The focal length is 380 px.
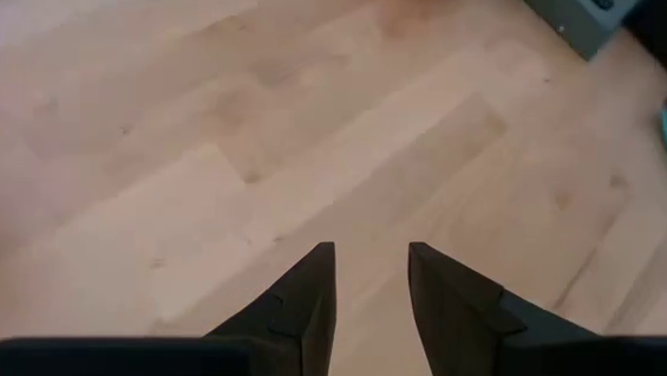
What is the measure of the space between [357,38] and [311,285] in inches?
13.15

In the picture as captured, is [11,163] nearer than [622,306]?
Yes

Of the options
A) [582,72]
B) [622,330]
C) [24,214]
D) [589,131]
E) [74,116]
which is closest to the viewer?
[24,214]

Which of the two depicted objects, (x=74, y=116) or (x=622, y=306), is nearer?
(x=74, y=116)

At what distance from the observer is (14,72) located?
0.891ft

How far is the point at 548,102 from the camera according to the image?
408mm

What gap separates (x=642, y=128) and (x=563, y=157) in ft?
0.451

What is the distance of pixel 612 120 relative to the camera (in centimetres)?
42.7

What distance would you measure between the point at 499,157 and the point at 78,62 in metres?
0.364

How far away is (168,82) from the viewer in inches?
11.81

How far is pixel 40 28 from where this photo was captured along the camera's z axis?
0.941 feet

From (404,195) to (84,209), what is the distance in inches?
9.29

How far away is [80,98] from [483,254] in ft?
1.107

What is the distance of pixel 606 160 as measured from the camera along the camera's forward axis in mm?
403

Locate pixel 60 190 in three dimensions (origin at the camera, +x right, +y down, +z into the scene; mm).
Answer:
(-182, 2, 254)

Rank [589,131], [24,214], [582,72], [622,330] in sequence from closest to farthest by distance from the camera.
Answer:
[24,214] < [622,330] < [589,131] < [582,72]

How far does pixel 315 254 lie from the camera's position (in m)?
0.094

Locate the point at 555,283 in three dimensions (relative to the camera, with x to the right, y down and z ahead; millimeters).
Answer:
(196, 84, 333)

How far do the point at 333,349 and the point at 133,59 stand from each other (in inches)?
10.45

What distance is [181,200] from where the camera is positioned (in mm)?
272

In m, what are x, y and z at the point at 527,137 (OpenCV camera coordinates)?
(0.195, -0.050, 0.382)

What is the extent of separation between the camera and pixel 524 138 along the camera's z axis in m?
0.381

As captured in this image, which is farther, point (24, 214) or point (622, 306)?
point (622, 306)
